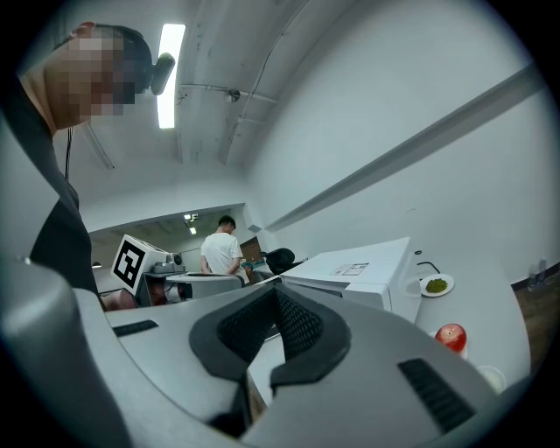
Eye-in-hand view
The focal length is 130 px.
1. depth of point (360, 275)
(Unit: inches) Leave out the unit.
10.2
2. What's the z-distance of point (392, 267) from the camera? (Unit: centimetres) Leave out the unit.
22.2
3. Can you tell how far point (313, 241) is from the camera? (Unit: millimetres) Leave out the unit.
1874
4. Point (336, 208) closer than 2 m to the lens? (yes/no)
yes
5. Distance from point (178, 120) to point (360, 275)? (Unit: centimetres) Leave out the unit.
261.5
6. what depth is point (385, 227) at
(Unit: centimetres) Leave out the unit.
104.7
